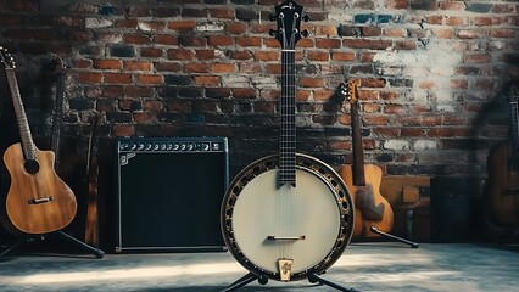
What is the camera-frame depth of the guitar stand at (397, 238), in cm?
435.5
